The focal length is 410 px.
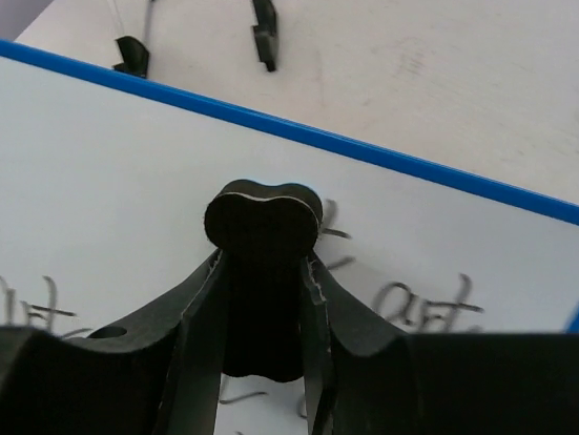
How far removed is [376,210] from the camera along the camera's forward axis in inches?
5.91

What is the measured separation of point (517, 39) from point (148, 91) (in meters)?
0.286

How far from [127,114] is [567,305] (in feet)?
0.564

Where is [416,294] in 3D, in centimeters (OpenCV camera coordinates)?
(4.8, 2.9, 15.5)

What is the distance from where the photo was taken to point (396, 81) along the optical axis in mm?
324

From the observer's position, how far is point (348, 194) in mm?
150

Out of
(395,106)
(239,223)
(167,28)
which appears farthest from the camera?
(167,28)

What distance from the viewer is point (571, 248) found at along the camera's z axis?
0.145 meters

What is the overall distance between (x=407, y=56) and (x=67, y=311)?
30.0 centimetres

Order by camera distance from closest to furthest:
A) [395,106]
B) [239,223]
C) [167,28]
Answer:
1. [239,223]
2. [395,106]
3. [167,28]

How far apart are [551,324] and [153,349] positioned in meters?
0.148

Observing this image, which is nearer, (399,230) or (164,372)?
(164,372)

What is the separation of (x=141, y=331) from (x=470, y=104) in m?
0.291

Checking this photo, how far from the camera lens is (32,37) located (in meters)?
0.537

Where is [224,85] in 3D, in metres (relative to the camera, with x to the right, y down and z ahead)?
(-0.061, -0.124, 0.385)

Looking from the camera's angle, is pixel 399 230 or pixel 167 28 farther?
pixel 167 28

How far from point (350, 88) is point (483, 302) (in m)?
0.230

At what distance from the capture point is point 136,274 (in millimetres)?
159

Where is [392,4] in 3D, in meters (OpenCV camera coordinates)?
(0.090, -0.185, 0.355)

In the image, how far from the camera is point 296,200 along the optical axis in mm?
130

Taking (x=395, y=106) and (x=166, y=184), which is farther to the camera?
(x=395, y=106)

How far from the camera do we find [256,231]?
0.439 ft

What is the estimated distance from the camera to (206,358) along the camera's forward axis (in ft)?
0.299
